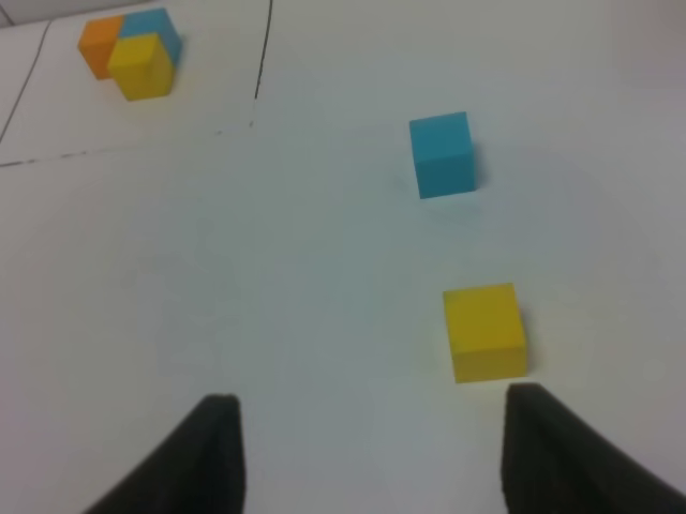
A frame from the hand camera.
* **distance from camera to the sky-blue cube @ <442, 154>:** 17.0 inches
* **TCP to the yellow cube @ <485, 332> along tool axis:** 8.4 inches
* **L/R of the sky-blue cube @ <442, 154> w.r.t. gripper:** right
